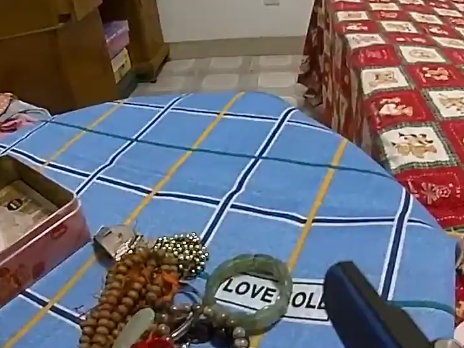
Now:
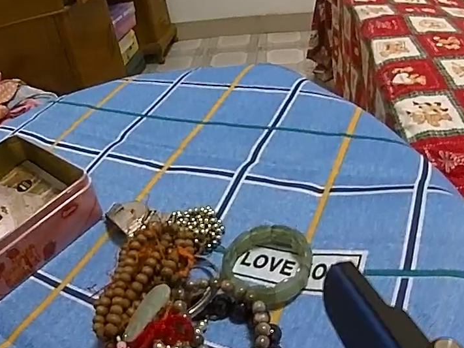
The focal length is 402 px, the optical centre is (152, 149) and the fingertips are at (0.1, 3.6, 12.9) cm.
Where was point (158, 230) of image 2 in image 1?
[144, 255]
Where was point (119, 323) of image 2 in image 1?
[104, 344]
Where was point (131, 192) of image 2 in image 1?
[119, 216]
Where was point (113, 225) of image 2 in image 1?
[101, 248]
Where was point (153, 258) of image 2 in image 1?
[139, 283]
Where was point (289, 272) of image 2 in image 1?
[270, 299]
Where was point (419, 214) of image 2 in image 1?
[398, 246]
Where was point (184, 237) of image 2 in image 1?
[169, 263]
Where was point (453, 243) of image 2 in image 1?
[431, 275]
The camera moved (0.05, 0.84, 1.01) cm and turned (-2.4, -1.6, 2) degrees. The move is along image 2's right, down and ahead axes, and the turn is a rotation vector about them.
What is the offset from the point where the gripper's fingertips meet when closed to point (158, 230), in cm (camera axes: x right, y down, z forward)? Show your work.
In image 1: (144, 255)
Lens distortion: small
Without the rotation = (144, 255) rotated by (2.4, 1.6, -2) degrees = (159, 237)
Disparity in y = 237 - 230 = 7 px, too small to triangulate
Depth ≈ 27.9 cm
Right of the camera = (x - centre x) · depth / focal length = (158 - 152) · 27.9 / 402 = 0.4 cm
Down from the camera = (y - centre y) · depth / focal length = (230 - 149) · 27.9 / 402 = 5.6 cm
From the fingertips = (right, down, depth) - fingertips = (0.4, 5.6, 27.9) - (0.1, 3.6, 12.9) = (0.3, 2.0, 15.0) cm
Between the fingers? no
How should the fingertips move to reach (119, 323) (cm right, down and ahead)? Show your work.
In image 1: (104, 344)
Lens distortion: too large to triangulate
Depth ≈ 23.0 cm
Right of the camera ≈ -2.0 cm
Down from the camera ≈ 10.7 cm
From the fingertips = (right, down, depth) - fingertips = (-2.0, 10.7, 23.0) - (0.1, 3.6, 12.9) = (-2.1, 7.1, 10.1) cm
Between the fingers? no
